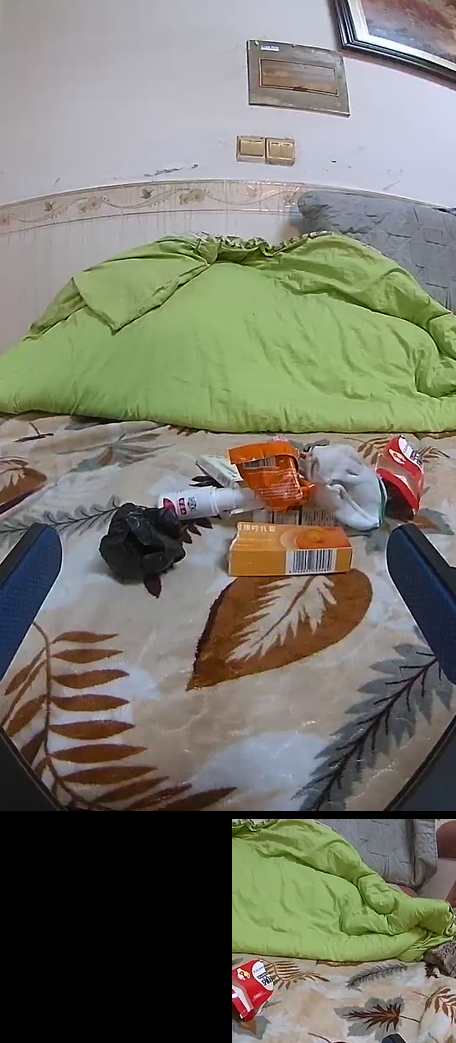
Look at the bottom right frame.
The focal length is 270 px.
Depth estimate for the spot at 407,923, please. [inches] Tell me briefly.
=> The depth is 29.3 inches.
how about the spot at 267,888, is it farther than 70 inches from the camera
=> no
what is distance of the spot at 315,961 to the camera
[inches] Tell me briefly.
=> Close to 25.5 inches.
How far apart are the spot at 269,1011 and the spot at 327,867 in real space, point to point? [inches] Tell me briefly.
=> About 23.1 inches.
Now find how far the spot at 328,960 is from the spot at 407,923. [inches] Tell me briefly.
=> Approximately 10.1 inches.
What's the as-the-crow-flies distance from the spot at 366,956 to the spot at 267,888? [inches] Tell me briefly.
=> Somewhere around 13.7 inches.
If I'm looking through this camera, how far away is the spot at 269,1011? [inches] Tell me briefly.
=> 15.5 inches, roughly.
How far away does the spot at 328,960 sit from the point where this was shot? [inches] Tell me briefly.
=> 26.1 inches.
